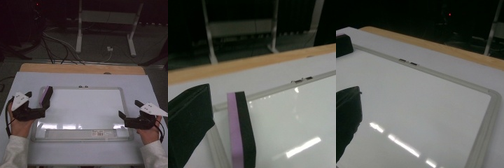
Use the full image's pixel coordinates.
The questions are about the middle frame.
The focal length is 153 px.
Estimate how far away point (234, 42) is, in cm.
208.0
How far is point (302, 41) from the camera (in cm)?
233.1
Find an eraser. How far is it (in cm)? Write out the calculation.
Pixel: (241, 133)
Endpoints: (229, 131), (252, 129)
Apparent size = sqrt((252 - 229)^2 + (131 - 129)^2) = 23 px
Actual size: about 2.8 cm
Depth = focal length * actual size / apparent size = 153 * 2.8 / 23 = 18.6 cm
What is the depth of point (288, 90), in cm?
33.8
